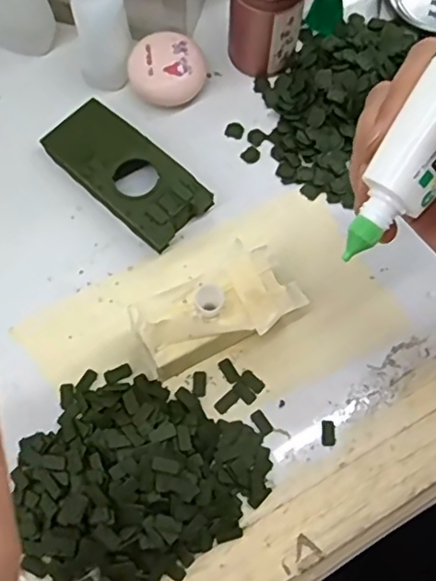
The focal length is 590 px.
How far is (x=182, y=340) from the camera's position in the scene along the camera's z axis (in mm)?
298

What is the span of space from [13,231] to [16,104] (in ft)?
0.29

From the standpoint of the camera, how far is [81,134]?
36.7 cm

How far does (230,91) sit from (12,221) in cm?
16.5

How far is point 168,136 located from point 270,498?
232 millimetres

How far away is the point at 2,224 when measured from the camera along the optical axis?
36.6cm

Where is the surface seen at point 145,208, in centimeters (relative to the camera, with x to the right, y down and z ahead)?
(-4.2, -4.6, 34.1)

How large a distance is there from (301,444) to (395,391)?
0.203 ft

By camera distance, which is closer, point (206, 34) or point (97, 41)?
point (97, 41)

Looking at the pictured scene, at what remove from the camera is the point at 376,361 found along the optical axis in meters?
0.33

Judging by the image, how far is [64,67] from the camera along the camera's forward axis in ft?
1.30

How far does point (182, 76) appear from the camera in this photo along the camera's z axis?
374 millimetres

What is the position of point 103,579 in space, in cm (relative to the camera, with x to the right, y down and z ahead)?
(-5.8, 14.5, 28.4)

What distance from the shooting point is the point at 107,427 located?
305 mm

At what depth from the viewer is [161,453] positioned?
291mm

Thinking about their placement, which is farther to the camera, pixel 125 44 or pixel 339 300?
pixel 125 44

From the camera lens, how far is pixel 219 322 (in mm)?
304

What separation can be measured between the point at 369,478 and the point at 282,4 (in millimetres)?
271

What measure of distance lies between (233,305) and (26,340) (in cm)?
12.1

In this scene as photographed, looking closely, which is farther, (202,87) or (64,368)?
(202,87)

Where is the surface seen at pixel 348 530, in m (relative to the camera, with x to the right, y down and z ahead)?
(0.069, 0.126, 0.297)

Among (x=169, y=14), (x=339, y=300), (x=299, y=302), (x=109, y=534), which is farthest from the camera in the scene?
(x=169, y=14)

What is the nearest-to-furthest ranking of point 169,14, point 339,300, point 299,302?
point 299,302 → point 339,300 → point 169,14
